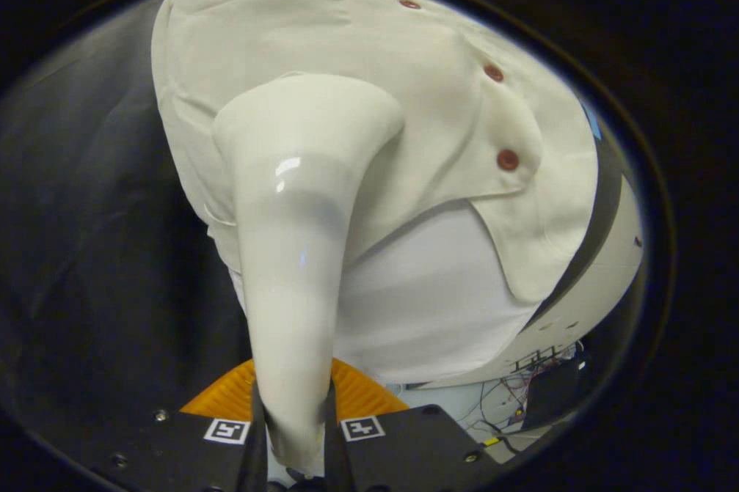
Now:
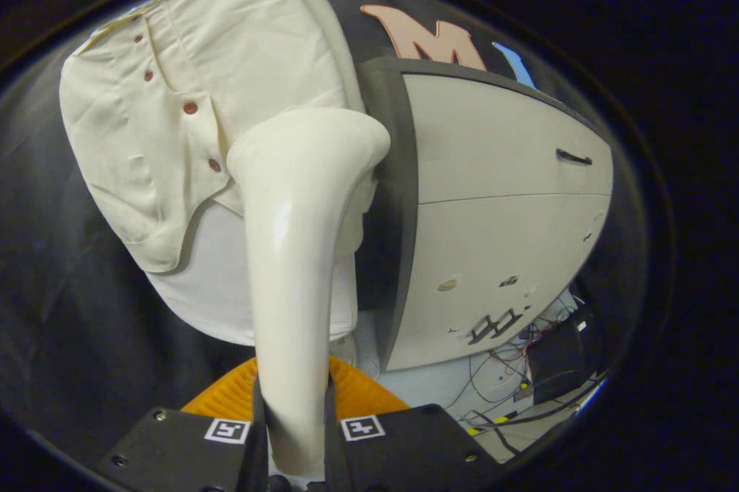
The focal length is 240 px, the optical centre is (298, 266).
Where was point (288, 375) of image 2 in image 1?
moved
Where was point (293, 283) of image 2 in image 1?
moved
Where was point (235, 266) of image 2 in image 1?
[424, 291]
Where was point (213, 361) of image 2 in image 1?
hidden
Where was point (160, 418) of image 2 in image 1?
on the gripper
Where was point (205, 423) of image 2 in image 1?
on the gripper
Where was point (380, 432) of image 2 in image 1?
on the gripper
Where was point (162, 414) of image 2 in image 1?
on the gripper
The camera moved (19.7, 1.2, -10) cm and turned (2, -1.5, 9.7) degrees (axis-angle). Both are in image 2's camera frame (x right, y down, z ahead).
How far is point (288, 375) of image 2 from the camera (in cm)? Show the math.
Same point in image 1: it moved, so can't triangulate
Depth by eye ~ 9.6 cm
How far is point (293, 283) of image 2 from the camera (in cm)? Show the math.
Same point in image 1: it moved, so can't triangulate
Depth by eye ~ 9.7 cm
